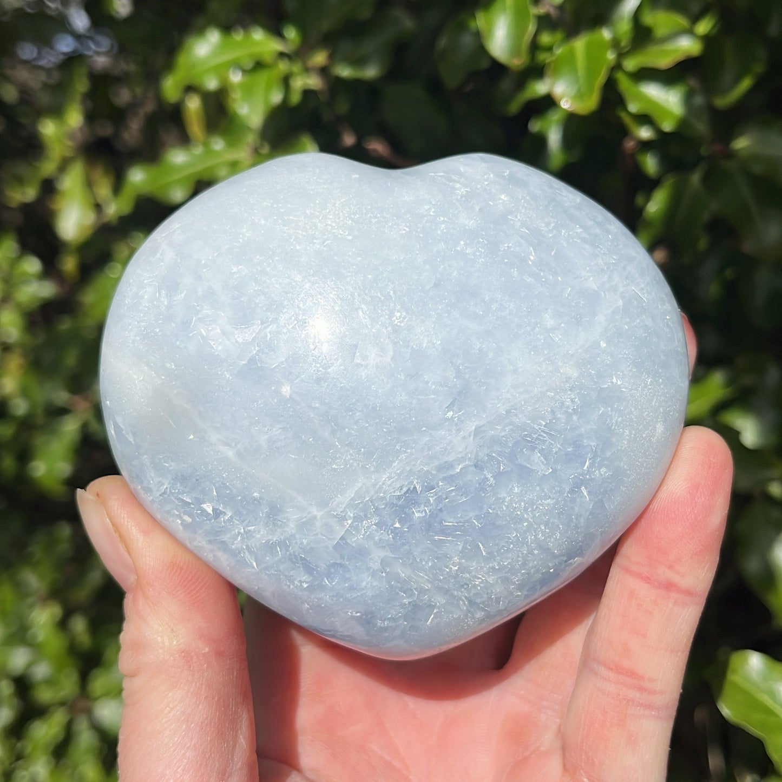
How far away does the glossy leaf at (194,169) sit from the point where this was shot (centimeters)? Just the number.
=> 24.3
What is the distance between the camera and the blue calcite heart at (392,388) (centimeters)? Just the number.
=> 18.9
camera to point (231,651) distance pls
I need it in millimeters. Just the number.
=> 201
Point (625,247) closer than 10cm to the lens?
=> no
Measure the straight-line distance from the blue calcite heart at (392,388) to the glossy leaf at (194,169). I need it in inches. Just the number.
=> 3.3
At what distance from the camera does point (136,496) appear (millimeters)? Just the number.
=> 205
